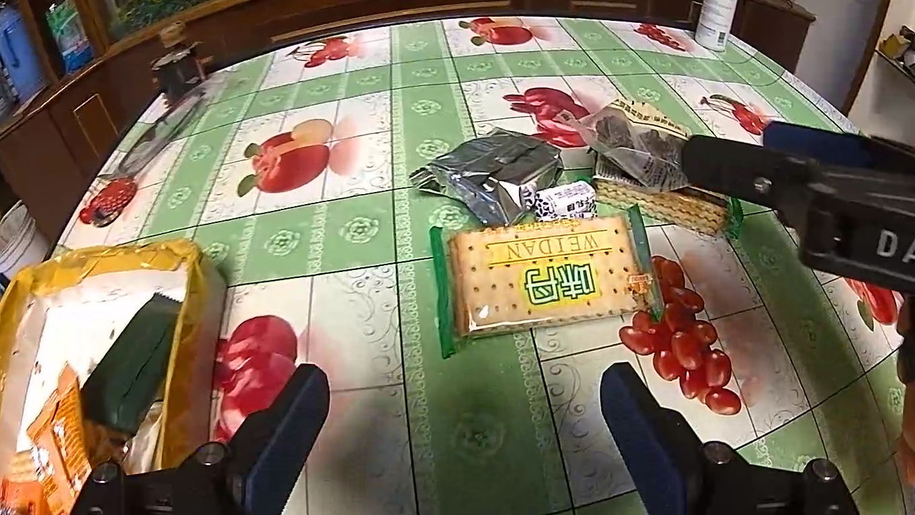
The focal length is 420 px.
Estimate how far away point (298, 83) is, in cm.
36.4
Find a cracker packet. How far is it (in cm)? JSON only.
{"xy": [501, 279], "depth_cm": 17.8}
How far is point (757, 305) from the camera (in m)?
0.19
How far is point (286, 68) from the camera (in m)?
0.39
